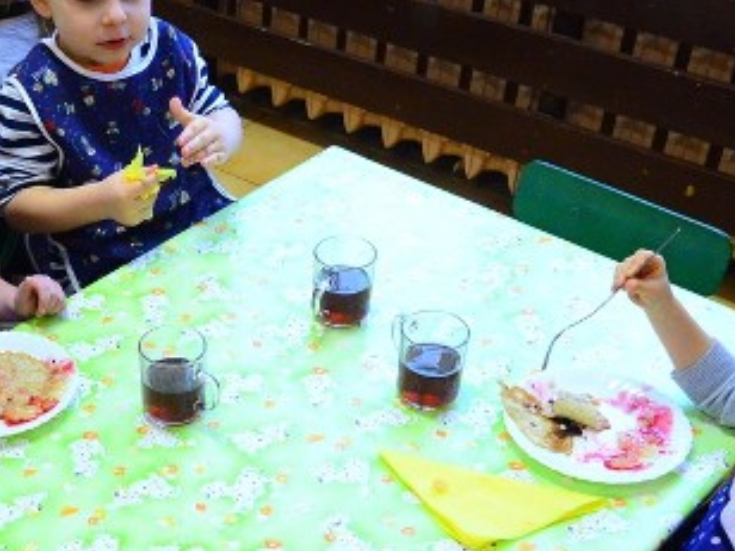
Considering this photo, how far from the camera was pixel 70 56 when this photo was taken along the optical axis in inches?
85.6

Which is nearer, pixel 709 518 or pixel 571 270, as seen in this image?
pixel 709 518

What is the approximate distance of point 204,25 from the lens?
4.11 m

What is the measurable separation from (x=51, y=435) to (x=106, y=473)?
0.11m

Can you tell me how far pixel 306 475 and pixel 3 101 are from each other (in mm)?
1016

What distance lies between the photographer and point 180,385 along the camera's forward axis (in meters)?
1.58

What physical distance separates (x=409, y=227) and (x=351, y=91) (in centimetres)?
191

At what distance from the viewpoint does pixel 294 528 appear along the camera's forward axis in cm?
145

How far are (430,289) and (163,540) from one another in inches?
26.9

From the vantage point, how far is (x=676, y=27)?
3.27 metres

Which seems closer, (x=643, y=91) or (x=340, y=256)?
(x=340, y=256)

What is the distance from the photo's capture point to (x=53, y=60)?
2.16m

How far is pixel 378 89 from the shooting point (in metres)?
3.86

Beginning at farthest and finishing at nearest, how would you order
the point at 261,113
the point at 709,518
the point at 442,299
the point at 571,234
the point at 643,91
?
the point at 261,113 → the point at 643,91 → the point at 571,234 → the point at 442,299 → the point at 709,518

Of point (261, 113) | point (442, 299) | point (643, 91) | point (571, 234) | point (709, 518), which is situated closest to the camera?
point (709, 518)

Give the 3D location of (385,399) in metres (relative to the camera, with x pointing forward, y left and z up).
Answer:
(1.69, -0.02, -0.17)

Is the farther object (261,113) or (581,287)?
(261,113)

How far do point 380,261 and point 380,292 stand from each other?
89 mm

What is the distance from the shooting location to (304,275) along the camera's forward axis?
6.36 ft

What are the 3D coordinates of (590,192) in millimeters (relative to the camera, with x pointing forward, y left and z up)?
(2253, -379, 141)

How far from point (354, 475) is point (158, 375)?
0.96 feet

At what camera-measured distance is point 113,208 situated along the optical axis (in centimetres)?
206
